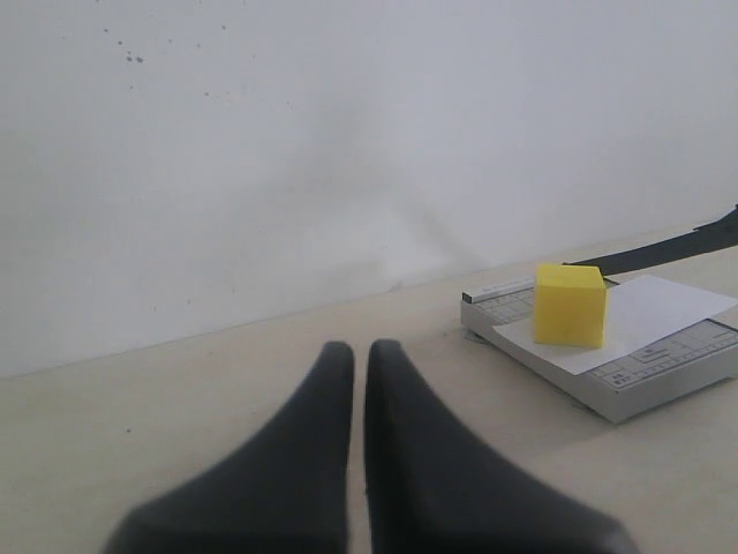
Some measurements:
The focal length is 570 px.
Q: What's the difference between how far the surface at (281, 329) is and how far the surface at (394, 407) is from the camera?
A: 62.2 cm
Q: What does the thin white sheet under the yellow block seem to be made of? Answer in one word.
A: Paper
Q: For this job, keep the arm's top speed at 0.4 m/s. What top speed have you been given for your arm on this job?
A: My arm's top speed for this job is 0.4 m/s.
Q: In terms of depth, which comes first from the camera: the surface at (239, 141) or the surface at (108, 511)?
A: The surface at (108, 511)
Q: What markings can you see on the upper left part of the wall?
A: Small dark specks
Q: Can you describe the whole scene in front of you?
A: A pale beige surface stretches out in front of a plain whitish wall. On the right, a yellow cube sits on a white sheet of paper, which lies on a flat grey device with a grid-like printed top and a long dark arm. The two dark fingers of the gripper reach in from the bottom of the view.
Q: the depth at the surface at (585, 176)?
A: 85.3 cm
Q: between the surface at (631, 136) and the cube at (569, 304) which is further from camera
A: The surface at (631, 136)
